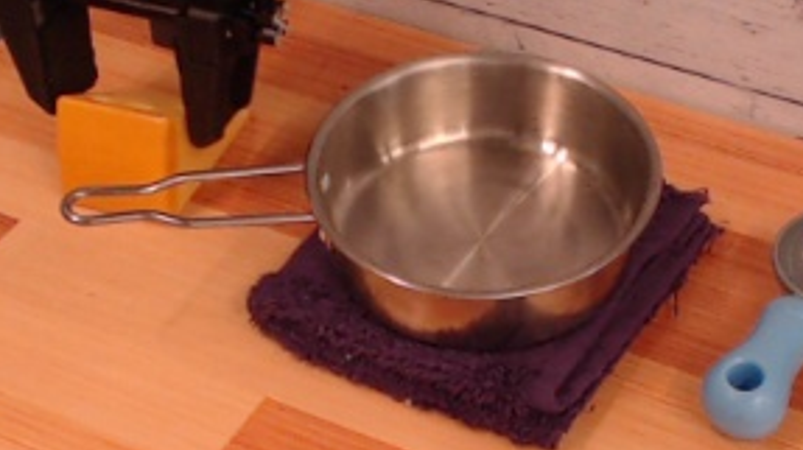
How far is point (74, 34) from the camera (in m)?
0.532
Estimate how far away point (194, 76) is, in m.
0.497
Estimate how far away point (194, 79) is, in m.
0.498
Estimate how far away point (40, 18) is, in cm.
51.1
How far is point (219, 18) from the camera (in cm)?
48.1
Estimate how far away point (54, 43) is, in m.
0.522
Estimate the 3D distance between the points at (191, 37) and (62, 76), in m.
0.066
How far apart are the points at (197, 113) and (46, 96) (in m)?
0.054
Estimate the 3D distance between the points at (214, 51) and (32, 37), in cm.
6.3
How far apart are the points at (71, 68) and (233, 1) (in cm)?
7.8
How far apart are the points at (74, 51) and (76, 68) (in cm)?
0.6
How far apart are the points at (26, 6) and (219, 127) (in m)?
0.066
